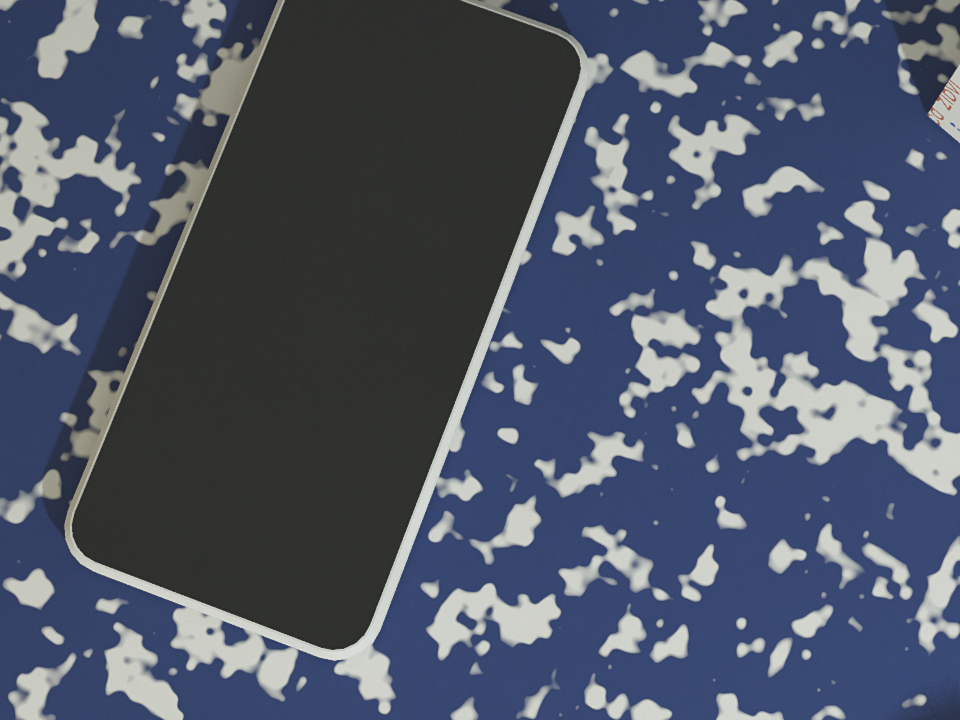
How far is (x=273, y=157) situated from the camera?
19.64 inches

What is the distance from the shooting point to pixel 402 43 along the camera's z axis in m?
0.50

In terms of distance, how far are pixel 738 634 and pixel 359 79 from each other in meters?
0.15

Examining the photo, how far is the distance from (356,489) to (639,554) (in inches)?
2.61

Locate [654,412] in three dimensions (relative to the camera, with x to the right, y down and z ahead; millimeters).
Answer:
(40, 12, 495)

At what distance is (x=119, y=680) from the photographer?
0.48 meters

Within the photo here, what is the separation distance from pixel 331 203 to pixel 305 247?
0.039 ft

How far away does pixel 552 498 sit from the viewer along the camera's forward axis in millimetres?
492

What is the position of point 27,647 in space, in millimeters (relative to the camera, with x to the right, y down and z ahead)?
(-103, 65, 487)

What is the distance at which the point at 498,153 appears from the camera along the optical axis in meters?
0.50

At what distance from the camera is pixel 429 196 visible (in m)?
0.50

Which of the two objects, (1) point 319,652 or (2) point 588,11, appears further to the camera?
(2) point 588,11

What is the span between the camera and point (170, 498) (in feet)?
1.59

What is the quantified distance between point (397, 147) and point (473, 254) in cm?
3.1

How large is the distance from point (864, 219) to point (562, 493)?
9.6 cm

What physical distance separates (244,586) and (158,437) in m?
0.04

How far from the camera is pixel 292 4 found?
0.51m

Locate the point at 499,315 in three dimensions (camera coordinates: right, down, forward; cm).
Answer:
(0.5, -1.0, 49.6)

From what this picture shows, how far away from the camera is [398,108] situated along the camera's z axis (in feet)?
1.64
